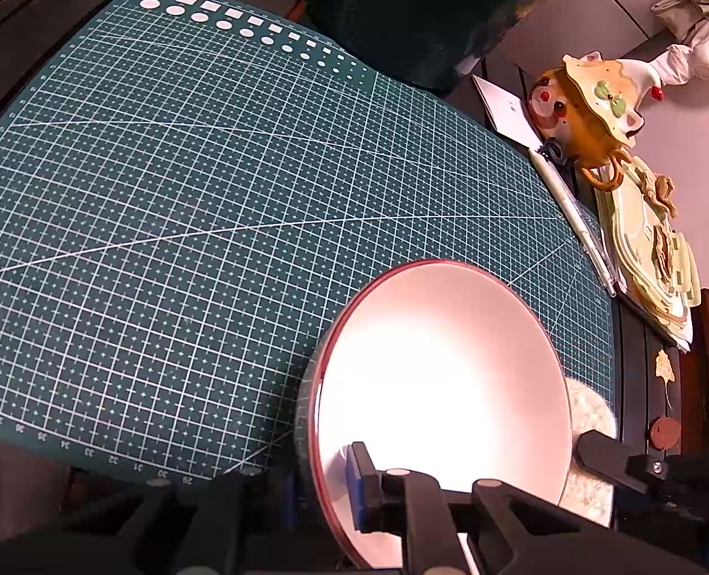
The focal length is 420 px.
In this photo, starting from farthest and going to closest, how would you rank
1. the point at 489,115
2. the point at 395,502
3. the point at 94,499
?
1. the point at 489,115
2. the point at 94,499
3. the point at 395,502

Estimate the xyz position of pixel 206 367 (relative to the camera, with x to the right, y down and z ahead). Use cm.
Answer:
(-5.9, 3.1, 16.0)

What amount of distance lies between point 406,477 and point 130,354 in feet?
0.38

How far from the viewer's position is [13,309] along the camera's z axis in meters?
0.13

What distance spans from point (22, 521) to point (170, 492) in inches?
3.82

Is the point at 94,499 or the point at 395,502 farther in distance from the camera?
the point at 94,499

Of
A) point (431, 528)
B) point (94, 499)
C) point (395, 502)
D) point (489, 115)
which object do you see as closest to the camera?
point (431, 528)

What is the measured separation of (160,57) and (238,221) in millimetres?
122

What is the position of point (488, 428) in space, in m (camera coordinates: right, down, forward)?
(0.060, 0.060, 0.172)

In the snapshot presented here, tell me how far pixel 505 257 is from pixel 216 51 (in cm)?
22.8

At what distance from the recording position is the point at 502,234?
0.28 metres

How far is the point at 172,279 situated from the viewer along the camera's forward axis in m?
0.17

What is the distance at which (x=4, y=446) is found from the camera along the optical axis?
0.360 ft

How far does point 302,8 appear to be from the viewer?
283mm

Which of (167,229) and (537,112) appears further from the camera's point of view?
(537,112)

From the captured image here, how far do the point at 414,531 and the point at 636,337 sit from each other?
397mm

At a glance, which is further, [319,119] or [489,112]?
[489,112]

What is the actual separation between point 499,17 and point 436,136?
10.6cm

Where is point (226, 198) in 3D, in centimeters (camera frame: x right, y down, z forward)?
(-5.9, -4.3, 19.0)

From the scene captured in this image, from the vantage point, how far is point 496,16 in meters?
0.24

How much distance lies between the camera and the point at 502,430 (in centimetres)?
17.2

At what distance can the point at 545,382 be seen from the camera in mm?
171

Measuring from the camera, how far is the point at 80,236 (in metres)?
0.15
